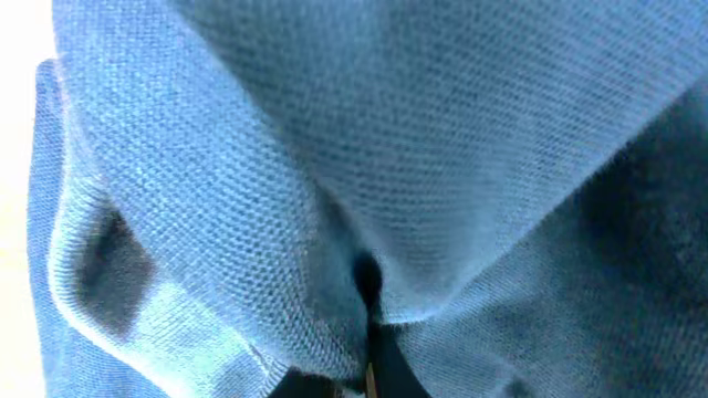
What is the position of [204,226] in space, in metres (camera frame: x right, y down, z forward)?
(-0.028, 0.005, 0.066)

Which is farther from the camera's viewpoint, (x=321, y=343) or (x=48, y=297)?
(x=48, y=297)

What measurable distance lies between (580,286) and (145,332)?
0.125 meters

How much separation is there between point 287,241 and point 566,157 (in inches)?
2.41

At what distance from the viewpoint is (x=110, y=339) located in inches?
3.99

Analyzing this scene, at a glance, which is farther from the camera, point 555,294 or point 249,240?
point 555,294

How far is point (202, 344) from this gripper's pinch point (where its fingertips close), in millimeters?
46

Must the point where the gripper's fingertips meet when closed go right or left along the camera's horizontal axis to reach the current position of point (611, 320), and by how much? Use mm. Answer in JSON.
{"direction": "right", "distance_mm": 72}

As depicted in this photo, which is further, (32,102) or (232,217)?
(32,102)

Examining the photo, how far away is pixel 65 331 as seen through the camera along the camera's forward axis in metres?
0.116

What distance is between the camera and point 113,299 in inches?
3.91

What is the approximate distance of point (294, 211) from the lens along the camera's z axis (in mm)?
64

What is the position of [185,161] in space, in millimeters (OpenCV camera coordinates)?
(-30, -7, 64)

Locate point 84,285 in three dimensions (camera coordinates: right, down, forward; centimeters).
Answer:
(-7.2, 2.3, 9.4)

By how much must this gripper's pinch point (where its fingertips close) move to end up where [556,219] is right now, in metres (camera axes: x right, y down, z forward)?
(0.057, -0.028, 0.003)

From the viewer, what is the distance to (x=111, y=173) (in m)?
0.067

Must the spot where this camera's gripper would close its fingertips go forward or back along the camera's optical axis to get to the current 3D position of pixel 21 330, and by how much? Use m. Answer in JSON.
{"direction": "forward", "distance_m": 0.027}

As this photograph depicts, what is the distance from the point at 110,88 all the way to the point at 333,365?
6.8 cm

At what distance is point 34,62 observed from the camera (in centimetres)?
9.3

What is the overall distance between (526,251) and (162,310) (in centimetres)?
10.4

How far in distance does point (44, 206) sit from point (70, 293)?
0.028 m

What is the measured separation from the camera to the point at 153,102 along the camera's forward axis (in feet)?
0.208

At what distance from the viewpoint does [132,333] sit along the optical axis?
0.103 meters

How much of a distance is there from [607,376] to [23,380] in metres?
0.195

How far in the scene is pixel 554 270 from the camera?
0.327ft
